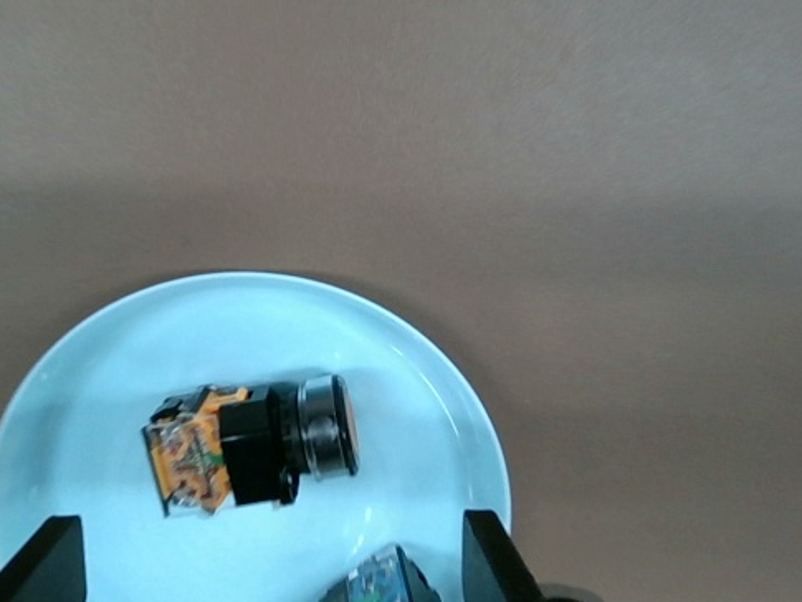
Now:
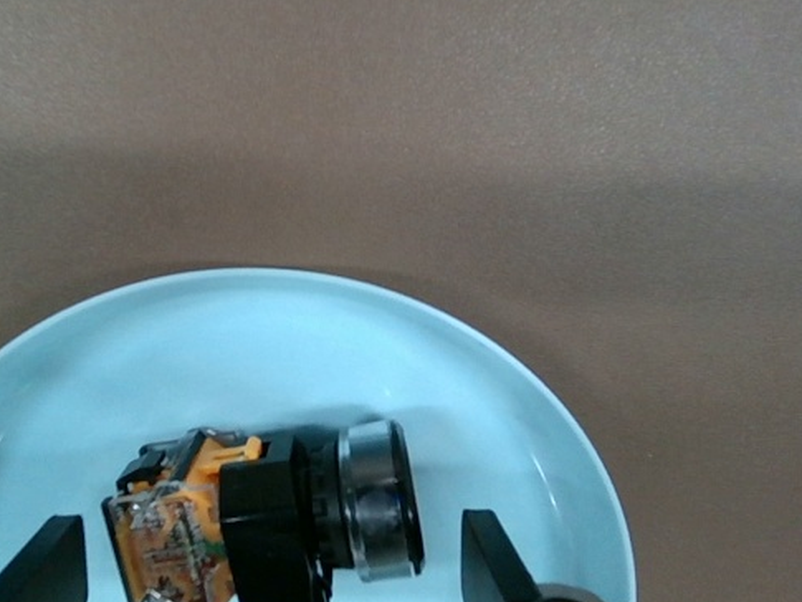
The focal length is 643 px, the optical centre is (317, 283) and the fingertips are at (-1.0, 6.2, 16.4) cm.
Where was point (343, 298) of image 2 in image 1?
[305, 293]
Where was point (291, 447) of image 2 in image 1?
[267, 392]
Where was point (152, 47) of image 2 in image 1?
[171, 120]
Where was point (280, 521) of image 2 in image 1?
[260, 440]
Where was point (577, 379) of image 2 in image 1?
[470, 347]
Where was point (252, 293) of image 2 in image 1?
[241, 290]
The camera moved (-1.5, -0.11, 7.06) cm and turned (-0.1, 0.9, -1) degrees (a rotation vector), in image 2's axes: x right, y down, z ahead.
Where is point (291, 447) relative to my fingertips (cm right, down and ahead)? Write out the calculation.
Same point in image 1: (267, 392)
Lens distortion: small
Corrected for the turn = (267, 392) rotated by (0.1, -0.9, 1) degrees = (255, 390)
Disparity in y = 390 - 447 = -57 px
Pixels from centre = 390 - 283 = 107 px
Depth = (focal length * move down - pixels from centre * move ahead) / disparity = (643 * (-0.11) - 107 * 7.06) / (-57) = (-70.73 - 755.42) / (-57) = -826.15 / (-57) = 14.5 cm
Right of the camera = (x - centre x) * depth / focal length = (291 - 317) * 14.5 / 643 = -0.6 cm
Down from the camera = (y - centre y) * depth / focal length = (447 - 283) * 14.5 / 643 = 3.7 cm
From the fingertips = (right, down, depth) - fingertips = (-0.6, 3.7, 14.5) - (-1.0, 6.2, 16.4) = (0.4, -2.5, -1.9) cm
Is that point where the fingertips would close? no
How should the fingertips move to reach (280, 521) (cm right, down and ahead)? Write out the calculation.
Same point in image 1: (260, 440)
Lens distortion: small
Corrected for the turn = (260, 440) rotated by (0.1, -0.9, 1) degrees = (247, 438)
Disparity in y = 438 - 521 = -83 px
Pixels from centre = 438 - 283 = 155 px
Depth = (focal length * move down - pixels from centre * move ahead) / disparity = (643 * (-0.11) - 155 * 7.06) / (-83) = (-70.73 - 1094.3) / (-83) = -1165.03 / (-83) = 14.0 cm
Right of the camera = (x - centre x) * depth / focal length = (280 - 317) * 14.0 / 643 = -0.8 cm
Down from the camera = (y - centre y) * depth / focal length = (521 - 283) * 14.0 / 643 = 5.2 cm
From the fingertips = (right, down, depth) - fingertips = (-0.8, 5.2, 14.0) - (-1.0, 6.2, 16.4) = (0.2, -1.0, -2.4) cm
Is that point where the fingertips would close? maybe
